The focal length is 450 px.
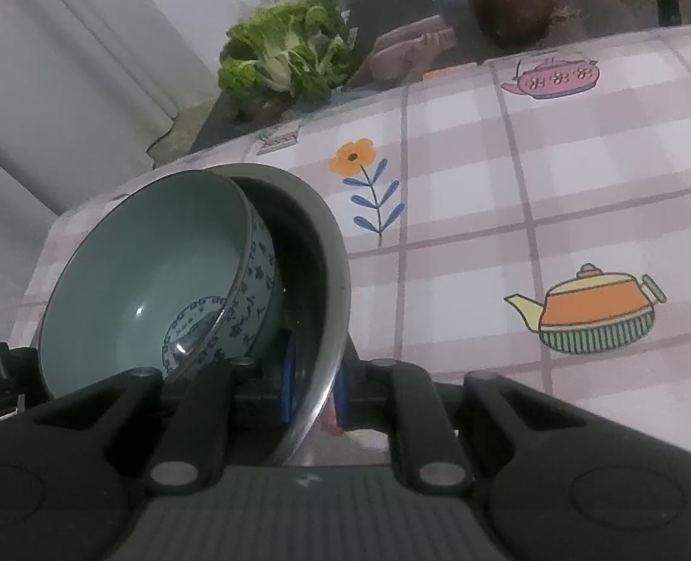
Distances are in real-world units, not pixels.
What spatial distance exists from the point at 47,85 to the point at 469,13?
4.446ft

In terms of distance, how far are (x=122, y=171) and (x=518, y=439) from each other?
1.641 meters

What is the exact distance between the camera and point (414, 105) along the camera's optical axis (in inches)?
12.77

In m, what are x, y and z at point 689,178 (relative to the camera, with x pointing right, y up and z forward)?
(0.194, 0.050, 0.197)

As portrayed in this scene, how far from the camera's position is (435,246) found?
0.256 meters

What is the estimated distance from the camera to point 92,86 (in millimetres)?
1319

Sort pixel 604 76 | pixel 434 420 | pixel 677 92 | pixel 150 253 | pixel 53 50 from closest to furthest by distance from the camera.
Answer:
pixel 434 420 < pixel 150 253 < pixel 677 92 < pixel 604 76 < pixel 53 50

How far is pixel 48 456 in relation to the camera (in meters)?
0.053

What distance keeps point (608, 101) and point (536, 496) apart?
28.2 centimetres

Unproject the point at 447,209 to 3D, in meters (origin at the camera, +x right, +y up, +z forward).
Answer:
(0.061, 0.041, 0.264)

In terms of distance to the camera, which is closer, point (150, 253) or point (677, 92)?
point (150, 253)

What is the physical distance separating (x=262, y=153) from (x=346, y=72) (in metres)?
0.172

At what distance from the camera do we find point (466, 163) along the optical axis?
0.276m

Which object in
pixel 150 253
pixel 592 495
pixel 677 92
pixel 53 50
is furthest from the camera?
pixel 53 50

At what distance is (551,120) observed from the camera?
261mm

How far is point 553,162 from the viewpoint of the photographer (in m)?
0.246

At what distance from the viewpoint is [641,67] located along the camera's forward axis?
9.65 inches

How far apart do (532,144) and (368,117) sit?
0.136m

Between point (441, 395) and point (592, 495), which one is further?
point (441, 395)

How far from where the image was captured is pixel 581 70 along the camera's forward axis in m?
0.269

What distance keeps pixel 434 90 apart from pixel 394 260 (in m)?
0.153

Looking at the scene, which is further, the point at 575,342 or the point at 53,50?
the point at 53,50

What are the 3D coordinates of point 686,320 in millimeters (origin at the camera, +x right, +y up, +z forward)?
(160, -23, 169)
